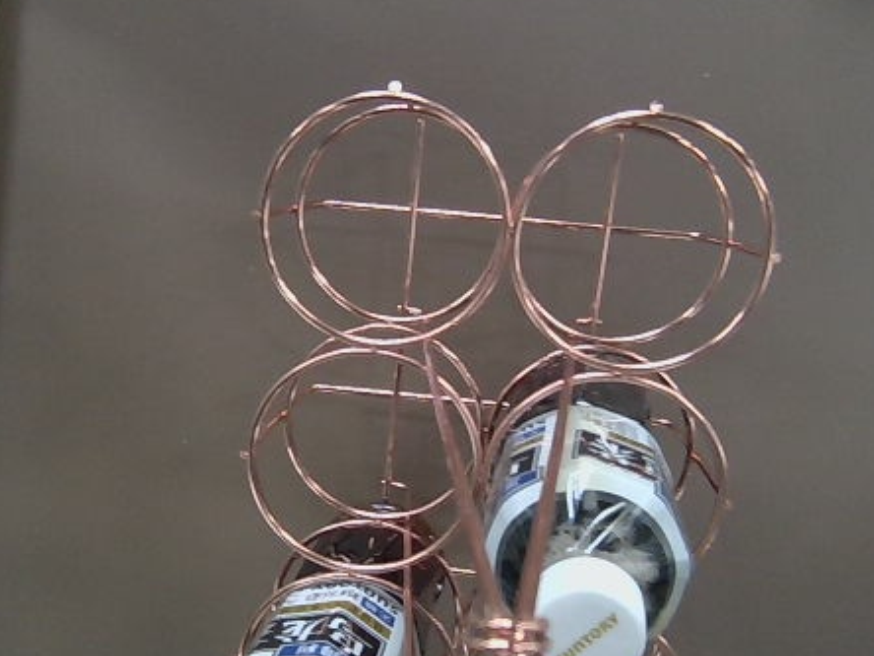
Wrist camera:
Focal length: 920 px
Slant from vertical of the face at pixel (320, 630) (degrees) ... 8
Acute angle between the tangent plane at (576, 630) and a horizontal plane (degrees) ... 9
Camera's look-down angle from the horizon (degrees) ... 84
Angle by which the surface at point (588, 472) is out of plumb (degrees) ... 22
